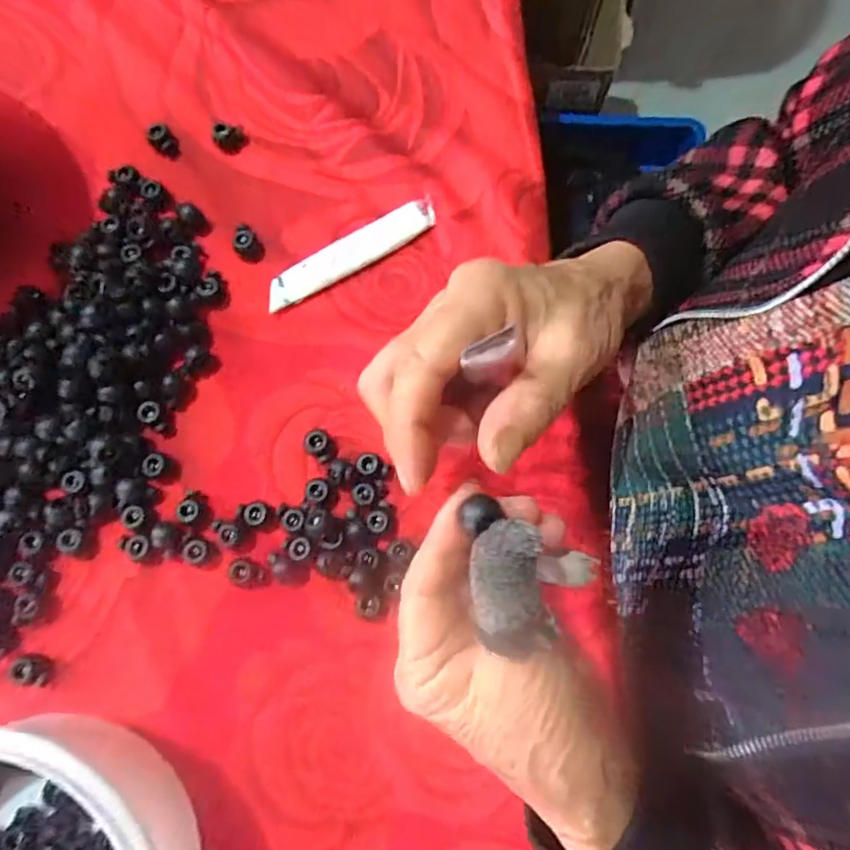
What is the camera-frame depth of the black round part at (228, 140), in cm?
34.3
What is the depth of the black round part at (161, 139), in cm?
33.9
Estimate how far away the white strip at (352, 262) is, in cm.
32.9
